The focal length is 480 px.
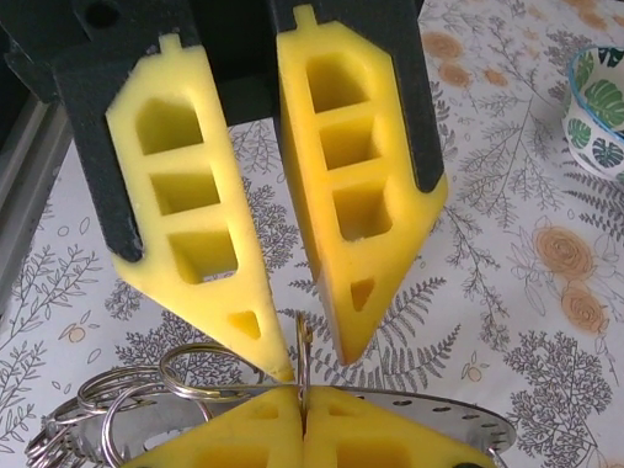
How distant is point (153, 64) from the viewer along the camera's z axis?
0.083 meters

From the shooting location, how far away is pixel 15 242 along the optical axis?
255 millimetres

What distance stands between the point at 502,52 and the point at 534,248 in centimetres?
21.8

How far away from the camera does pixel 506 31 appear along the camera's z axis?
46.3cm

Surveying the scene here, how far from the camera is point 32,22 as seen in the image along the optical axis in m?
0.087

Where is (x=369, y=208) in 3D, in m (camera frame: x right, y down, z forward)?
(0.011, -0.005, 0.096)

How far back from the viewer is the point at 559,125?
0.393m

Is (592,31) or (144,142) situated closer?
(144,142)

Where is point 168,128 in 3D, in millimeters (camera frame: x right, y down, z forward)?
(-27, -20, 89)

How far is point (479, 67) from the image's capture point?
1.381 feet

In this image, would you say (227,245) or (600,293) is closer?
(227,245)

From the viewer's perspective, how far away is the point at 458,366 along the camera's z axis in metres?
0.258

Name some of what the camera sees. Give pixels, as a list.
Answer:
- flat grey keyring (441, 408)
- thin wire ring (300, 352)

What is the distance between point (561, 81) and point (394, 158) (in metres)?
0.418

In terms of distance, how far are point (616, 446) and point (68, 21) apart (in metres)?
0.297

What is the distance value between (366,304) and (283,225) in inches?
7.87

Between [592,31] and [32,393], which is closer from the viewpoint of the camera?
[32,393]

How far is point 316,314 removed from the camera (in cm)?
26.0
